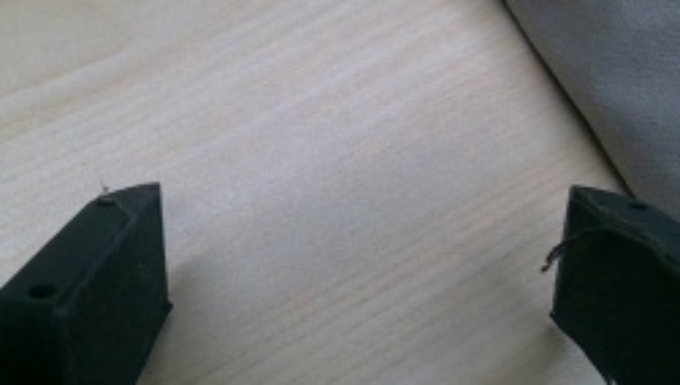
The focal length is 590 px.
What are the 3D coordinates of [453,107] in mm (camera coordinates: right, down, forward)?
(25, -19, 131)

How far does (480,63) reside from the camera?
0.449ft

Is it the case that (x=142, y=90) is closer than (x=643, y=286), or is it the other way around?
(x=643, y=286)

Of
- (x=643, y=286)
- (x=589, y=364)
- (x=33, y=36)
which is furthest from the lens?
(x=33, y=36)

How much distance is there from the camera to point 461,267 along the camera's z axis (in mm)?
115

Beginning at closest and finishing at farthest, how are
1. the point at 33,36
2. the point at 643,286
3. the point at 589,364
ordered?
the point at 643,286
the point at 589,364
the point at 33,36

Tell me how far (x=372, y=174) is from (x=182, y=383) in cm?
5.4

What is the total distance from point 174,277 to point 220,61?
0.051 m

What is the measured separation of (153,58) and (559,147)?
9.1 centimetres

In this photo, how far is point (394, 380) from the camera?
0.342 feet

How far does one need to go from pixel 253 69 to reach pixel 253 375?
6.6 centimetres

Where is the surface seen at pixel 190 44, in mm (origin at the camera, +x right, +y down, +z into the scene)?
(-34, -33, 132)

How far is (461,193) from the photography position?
0.121 m

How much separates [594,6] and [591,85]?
1.6 centimetres

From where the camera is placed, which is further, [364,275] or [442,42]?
[442,42]

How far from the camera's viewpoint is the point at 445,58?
0.136 m

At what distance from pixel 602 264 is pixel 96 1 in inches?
4.73

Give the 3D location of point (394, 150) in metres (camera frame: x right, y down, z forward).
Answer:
(0.011, -0.009, 0.124)

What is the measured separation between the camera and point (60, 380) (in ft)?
0.203

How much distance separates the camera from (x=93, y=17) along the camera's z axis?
133 mm

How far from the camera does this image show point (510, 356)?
108mm

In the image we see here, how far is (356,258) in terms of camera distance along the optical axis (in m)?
0.113
